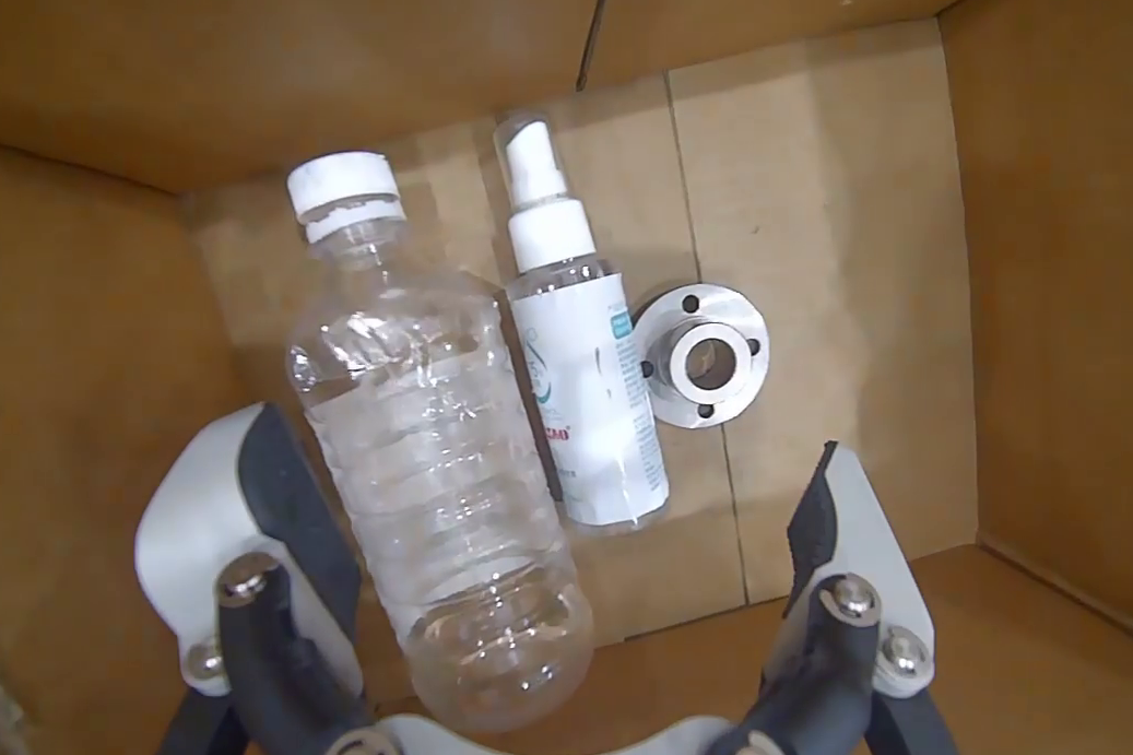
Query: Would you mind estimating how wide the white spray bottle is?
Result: 4 centimetres
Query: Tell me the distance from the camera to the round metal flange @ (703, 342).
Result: 20 centimetres
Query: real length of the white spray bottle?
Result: 14 centimetres
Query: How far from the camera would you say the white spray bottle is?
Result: 16 centimetres
